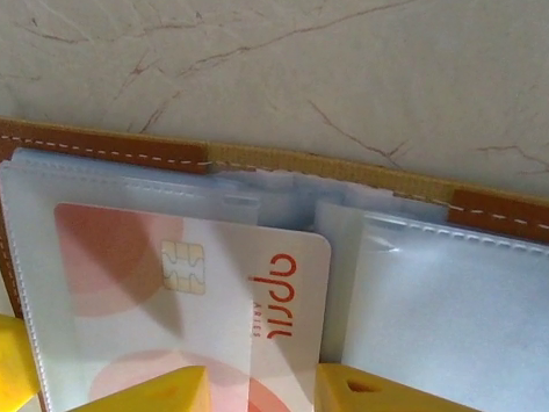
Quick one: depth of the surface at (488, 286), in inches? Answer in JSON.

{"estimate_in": 3.0}

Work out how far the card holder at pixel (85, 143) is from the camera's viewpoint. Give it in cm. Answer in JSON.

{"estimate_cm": 9.1}

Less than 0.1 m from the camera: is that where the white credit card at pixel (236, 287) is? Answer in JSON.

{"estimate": true}

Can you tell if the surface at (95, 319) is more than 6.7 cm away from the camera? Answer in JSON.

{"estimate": true}

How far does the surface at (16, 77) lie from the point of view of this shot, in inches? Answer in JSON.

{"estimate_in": 3.8}

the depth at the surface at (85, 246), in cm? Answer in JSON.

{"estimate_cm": 9.4}

